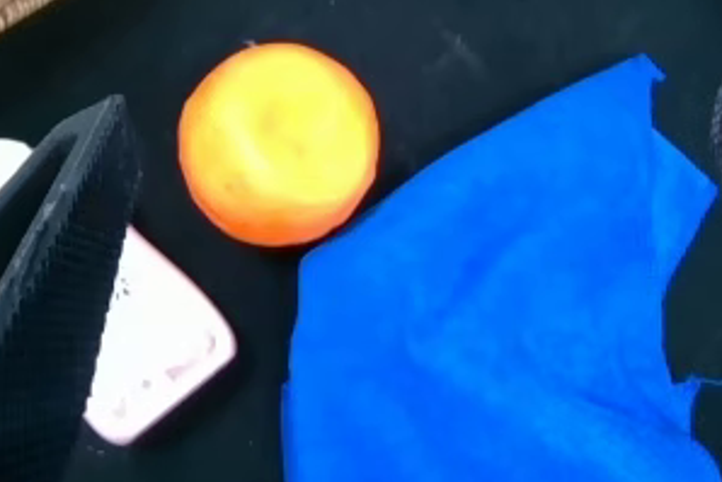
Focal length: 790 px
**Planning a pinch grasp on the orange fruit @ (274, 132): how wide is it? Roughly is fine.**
about 7cm

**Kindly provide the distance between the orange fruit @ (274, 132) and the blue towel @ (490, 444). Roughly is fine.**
about 13cm

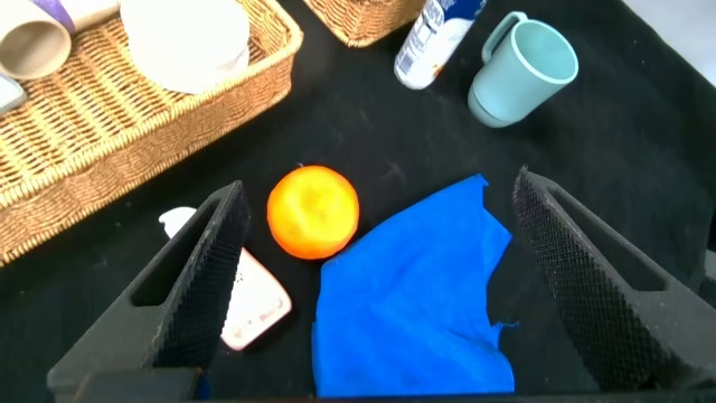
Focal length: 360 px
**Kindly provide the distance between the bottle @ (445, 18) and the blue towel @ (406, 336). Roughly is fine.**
about 28cm

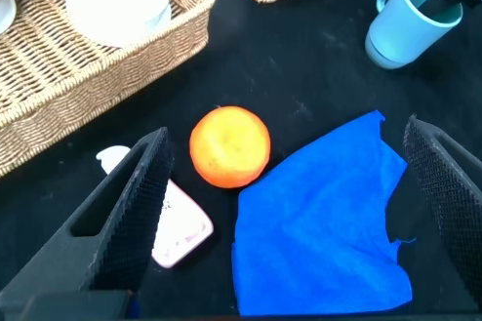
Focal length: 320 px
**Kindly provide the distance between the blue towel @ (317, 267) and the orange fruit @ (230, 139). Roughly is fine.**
about 13cm

